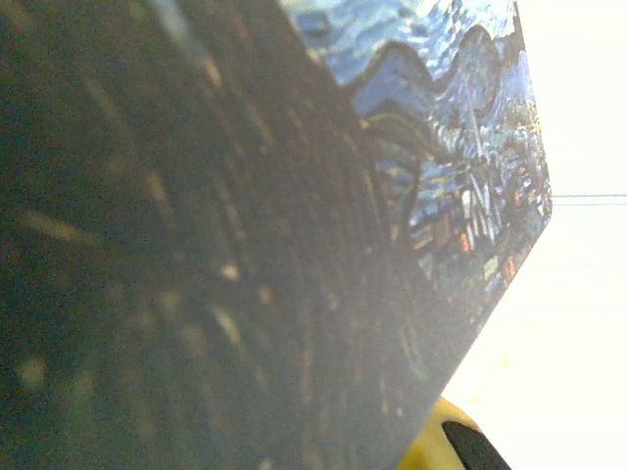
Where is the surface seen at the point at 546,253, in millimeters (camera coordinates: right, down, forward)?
(488, 35, 786)

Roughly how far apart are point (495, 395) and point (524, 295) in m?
0.204

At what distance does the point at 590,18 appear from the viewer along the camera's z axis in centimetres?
45.5

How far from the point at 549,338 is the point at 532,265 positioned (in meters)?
0.144

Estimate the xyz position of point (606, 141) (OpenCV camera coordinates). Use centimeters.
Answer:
(51.7, -16.4, 66.2)

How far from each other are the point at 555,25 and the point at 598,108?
20.1 centimetres

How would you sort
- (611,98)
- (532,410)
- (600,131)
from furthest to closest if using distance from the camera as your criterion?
(532,410)
(600,131)
(611,98)

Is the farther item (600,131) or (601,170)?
(601,170)

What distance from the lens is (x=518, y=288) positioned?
0.768m

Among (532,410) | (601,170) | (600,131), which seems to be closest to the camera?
(600,131)

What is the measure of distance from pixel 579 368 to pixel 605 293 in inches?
6.33

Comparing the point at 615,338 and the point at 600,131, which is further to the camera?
the point at 615,338

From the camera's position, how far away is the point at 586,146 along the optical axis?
679 mm

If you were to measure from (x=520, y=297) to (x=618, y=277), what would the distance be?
0.629 feet

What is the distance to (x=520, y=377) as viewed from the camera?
0.709 meters

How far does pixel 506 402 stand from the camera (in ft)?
2.285

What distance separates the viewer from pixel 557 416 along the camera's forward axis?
0.678 m

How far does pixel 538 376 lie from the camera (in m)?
0.706

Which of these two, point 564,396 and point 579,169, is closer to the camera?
point 564,396

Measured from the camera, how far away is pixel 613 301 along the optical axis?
73.6cm

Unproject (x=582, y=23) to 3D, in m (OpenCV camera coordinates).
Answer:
(0.331, -0.256, 0.462)

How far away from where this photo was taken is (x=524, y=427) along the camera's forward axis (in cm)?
67.9

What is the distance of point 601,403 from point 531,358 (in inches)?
4.99
